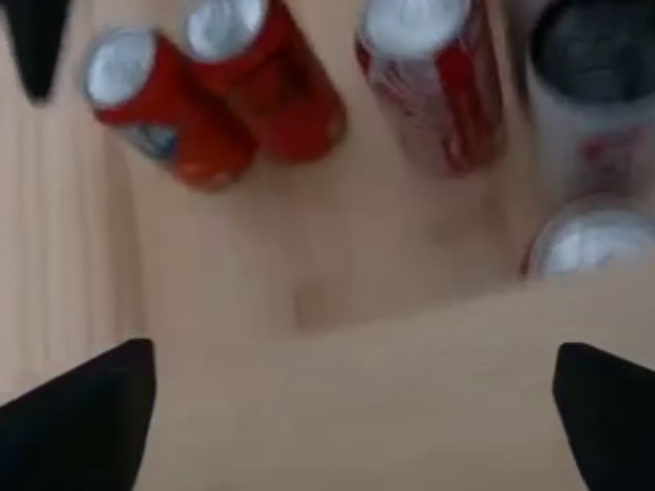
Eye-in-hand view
Of the two ends of the x-interval covering the red can at <147, 98> and the silver Diet Coke can at <612, 42>, which, left or right, is set by the red can at <147, 98>?
Left.
Hooking the silver-topped can at <604, 234> and towing it leftward across the picture would take it which way, away from the centre or toward the centre?
Toward the centre.
After rotating the image 180 degrees, would the silver-topped can at <604, 234> be shown lower than the red can at <147, 98>?
No.
To drag the silver-topped can at <604, 234> away from the red can at <147, 98>, should I pull it rightward in the picture?
Yes.
Of the statements the red can at <147, 98> is nearer or the silver Diet Coke can at <612, 42> is nearer, regarding closeness to the lens, which one is an error?
The red can is nearer.
Answer true or false: in the wrist camera view, the gripper is to the left of the silver Diet Coke can at <612, 42>.
True.
